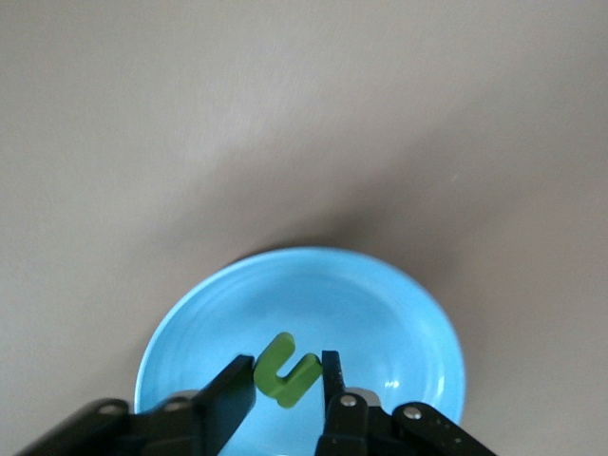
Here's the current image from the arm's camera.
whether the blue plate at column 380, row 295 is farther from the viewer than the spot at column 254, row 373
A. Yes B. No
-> A.
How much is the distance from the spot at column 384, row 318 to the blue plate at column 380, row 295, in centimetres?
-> 1.7 cm
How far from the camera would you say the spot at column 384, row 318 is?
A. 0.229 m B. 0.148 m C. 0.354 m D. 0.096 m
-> A.
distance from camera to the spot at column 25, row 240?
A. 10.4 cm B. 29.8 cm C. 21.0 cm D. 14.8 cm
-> C.
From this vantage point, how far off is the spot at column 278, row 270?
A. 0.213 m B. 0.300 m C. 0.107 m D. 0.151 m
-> A.
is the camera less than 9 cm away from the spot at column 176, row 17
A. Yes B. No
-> B.
